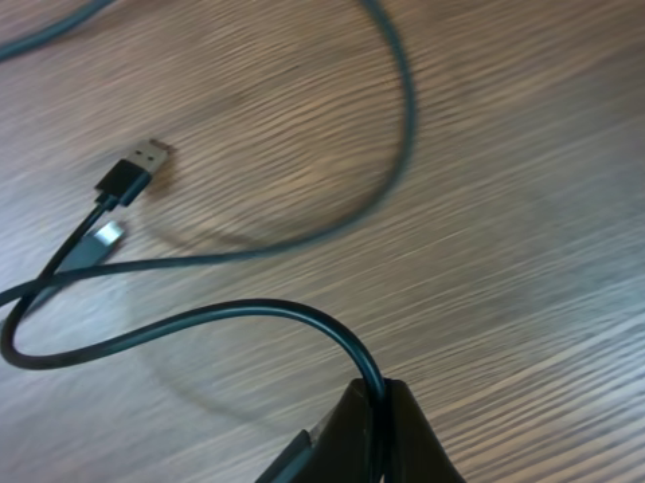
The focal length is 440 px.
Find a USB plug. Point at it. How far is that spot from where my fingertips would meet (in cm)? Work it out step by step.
Where the fingertips would meet: at (379, 400), depth: about 9.5 cm
USB plug: at (125, 180), depth: about 18.4 cm
Ahead = object depth - fingertip depth = 18.4 - 9.5 = 8.9 cm
Right of the fingertips: about -10.8 cm
Down from the fingertips: about -6.0 cm
Total distance = sqrt(ahead^2 + right^2 + down^2) = sqrt(8.9^2 + (-10.8)^2 + (-6.0)^2) = 15.2 cm
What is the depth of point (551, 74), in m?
0.199
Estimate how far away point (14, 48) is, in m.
0.184
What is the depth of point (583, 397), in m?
0.216
